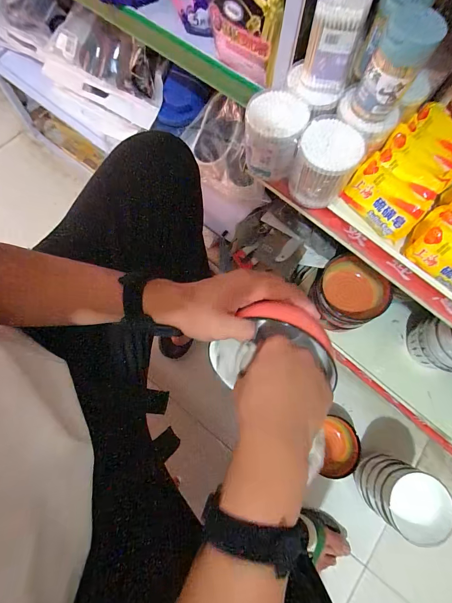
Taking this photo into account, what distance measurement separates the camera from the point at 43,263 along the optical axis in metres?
0.319

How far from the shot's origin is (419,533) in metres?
0.580

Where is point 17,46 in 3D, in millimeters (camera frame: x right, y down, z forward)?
(-526, -642, 741)

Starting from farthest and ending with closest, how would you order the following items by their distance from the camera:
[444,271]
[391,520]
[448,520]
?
1. [391,520]
2. [448,520]
3. [444,271]

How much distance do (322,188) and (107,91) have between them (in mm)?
601

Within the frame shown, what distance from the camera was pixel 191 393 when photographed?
79.1 centimetres

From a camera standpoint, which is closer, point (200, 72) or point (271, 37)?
point (271, 37)

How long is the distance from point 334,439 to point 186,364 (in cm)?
41.3

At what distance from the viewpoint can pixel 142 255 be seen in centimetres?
48.3

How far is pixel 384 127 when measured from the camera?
13.52 inches

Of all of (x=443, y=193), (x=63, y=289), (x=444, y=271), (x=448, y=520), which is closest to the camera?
(x=63, y=289)

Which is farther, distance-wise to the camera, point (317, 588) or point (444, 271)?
point (317, 588)

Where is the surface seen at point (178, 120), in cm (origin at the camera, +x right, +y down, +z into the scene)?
(-10.9, -41.1, 67.2)

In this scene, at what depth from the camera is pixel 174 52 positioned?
1.577 feet

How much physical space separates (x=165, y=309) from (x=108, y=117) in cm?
69.1

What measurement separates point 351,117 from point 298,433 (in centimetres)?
34.1

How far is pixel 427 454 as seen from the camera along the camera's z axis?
78.6 centimetres

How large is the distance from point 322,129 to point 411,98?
5.16 inches

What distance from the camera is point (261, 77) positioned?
16.64 inches

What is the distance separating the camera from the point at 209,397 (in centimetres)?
79.0

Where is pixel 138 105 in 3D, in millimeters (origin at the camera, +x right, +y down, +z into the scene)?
(-199, -445, 670)

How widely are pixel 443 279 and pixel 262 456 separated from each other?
0.303m
